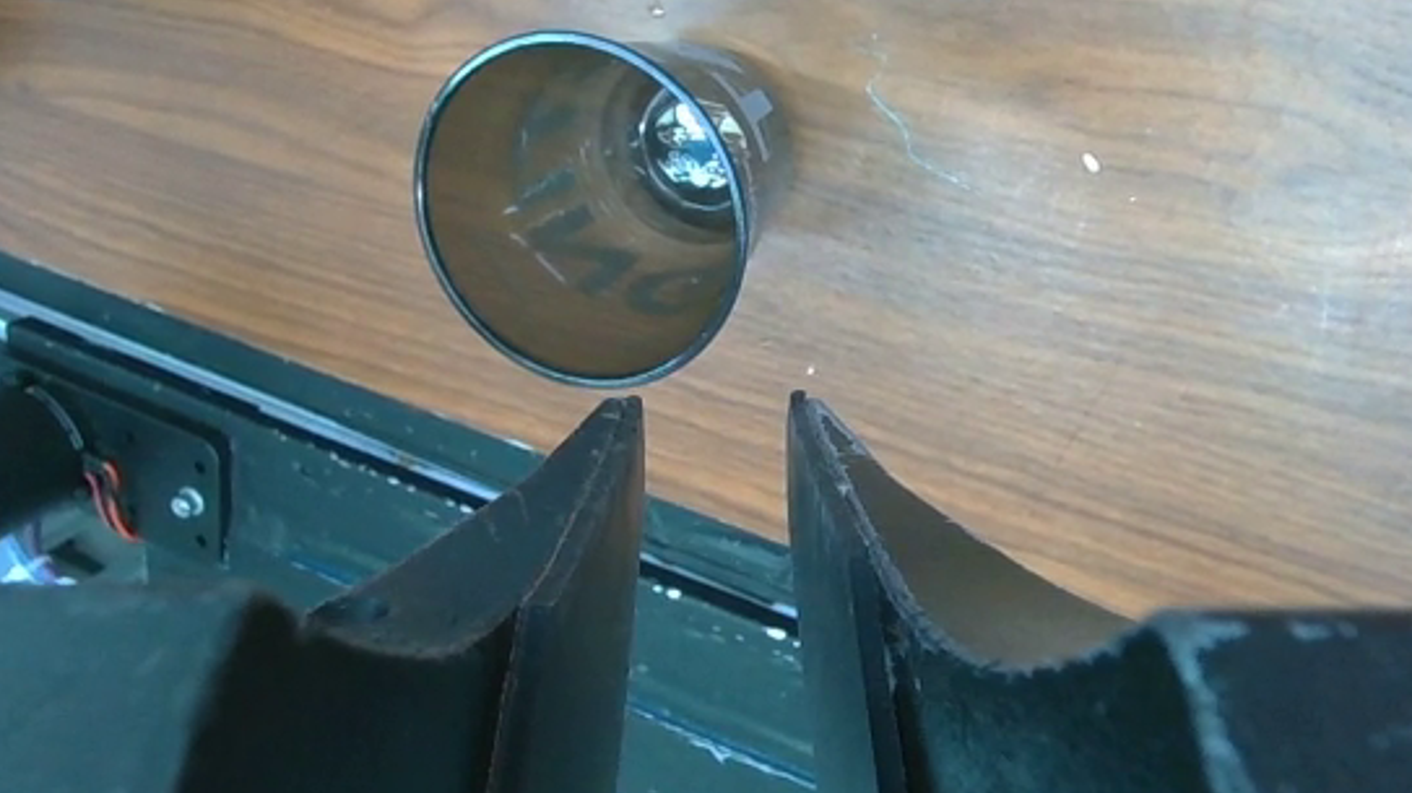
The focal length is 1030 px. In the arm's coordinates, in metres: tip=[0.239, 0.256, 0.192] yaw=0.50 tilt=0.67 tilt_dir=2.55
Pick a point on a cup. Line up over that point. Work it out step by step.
Cup: at (599, 175)
Spot straight below the gripper: (920, 186)
Gap right in the image ≈ -0.089 m
Gap up in the image ≈ 0.004 m
Image right, in the arm's axes = (cos(yaw), sin(yaw)) = (cos(0.50), sin(0.50)) = (0.878, 0.479)
Image up, in the arm's axes = (-sin(yaw), cos(yaw)) = (-0.479, 0.878)
Move = gap right × image right + gap up × image up = -0.089 × (0.878, 0.479) + 0.004 × (-0.479, 0.878) = (-0.080, -0.039) m
New position = tip + move = (0.239, 0.256) + (-0.080, -0.039) = (0.159, 0.217) m
Distance to move = √((-0.080)² + (-0.039)²) = 0.089 m
Lined up already (within 0.02 m)? 0.089 ≥ 0.02, so no
